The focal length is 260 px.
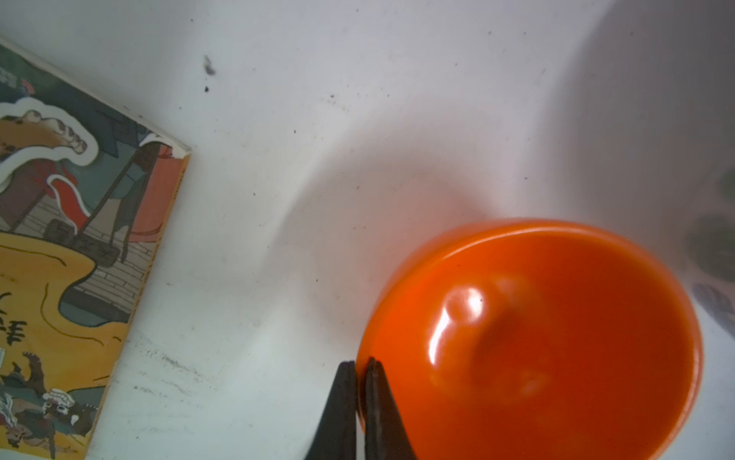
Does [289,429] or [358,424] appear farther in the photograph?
[289,429]

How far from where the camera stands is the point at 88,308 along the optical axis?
0.15 m

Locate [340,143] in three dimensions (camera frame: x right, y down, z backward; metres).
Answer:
(-0.011, -0.038, -0.124)

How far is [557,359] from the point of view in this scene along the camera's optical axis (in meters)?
0.12

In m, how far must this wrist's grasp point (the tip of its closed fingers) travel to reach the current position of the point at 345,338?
0.06

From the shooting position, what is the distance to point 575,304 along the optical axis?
0.353 feet

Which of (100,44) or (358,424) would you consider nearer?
(358,424)

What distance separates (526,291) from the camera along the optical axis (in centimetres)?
11.7

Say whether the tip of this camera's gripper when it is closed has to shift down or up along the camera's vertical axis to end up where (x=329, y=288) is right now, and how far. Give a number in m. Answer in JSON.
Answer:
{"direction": "up", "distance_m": 0.019}

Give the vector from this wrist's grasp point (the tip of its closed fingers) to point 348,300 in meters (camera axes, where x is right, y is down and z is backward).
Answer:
(-0.008, -0.012, -0.049)

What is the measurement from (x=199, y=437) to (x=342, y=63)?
232 mm

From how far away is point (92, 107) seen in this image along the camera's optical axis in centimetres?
12.0

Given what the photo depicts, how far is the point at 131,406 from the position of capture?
0.555 ft

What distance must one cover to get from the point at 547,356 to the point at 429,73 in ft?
0.43

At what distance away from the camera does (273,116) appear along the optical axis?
0.403 ft

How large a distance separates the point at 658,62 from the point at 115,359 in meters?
0.31

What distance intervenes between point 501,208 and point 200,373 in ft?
0.64

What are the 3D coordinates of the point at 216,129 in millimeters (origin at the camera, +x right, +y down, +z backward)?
(-71, -44, -126)

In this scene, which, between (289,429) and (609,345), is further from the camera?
(289,429)

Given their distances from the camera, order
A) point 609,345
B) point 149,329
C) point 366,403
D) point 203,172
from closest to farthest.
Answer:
point 366,403 < point 609,345 < point 203,172 < point 149,329

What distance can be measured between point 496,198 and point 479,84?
50 millimetres

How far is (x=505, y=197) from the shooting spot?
0.13 metres

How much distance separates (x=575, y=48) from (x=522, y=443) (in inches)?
6.38

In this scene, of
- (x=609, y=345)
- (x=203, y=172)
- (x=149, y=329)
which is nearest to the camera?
(x=609, y=345)

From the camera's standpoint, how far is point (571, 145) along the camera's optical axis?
0.12 meters

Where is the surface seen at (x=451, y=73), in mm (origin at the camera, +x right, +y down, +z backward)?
(39, -64, -115)

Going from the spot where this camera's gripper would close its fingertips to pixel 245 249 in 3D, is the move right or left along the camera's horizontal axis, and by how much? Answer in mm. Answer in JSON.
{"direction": "left", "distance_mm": 64}
